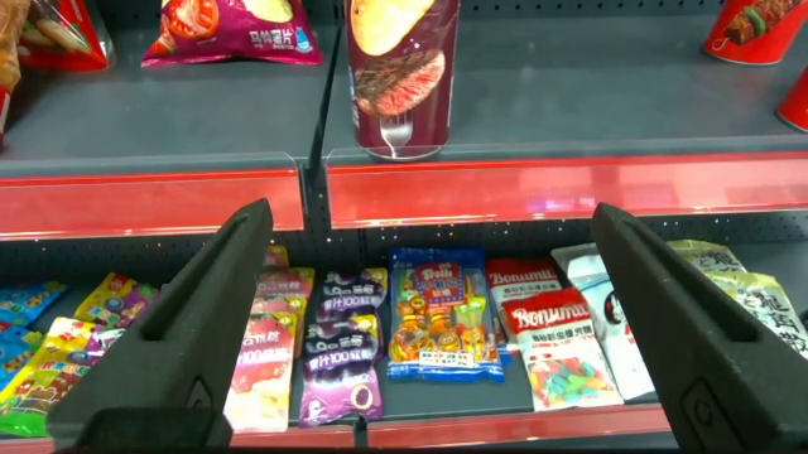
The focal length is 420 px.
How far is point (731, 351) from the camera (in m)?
0.074
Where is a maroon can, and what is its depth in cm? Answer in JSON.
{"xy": [402, 32], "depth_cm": 21.4}
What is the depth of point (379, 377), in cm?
57.7
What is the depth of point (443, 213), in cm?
27.4
